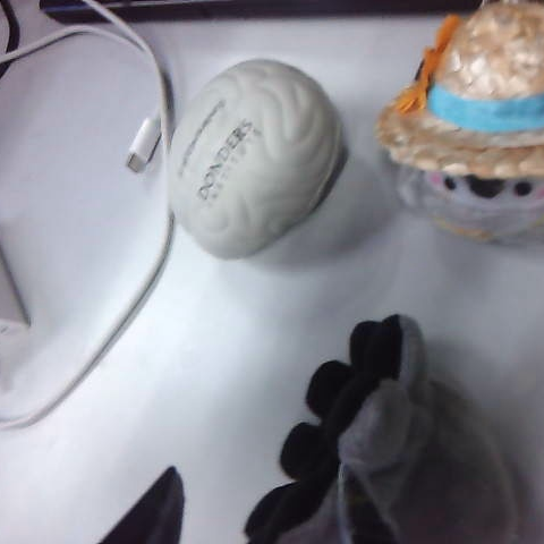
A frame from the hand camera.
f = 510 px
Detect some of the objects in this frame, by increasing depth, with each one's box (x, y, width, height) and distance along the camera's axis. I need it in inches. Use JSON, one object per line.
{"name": "plush toy", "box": [246, 316, 271, 228], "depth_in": 4.2}
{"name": "gray brain stress ball", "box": [169, 60, 172, 198], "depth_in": 6.5}

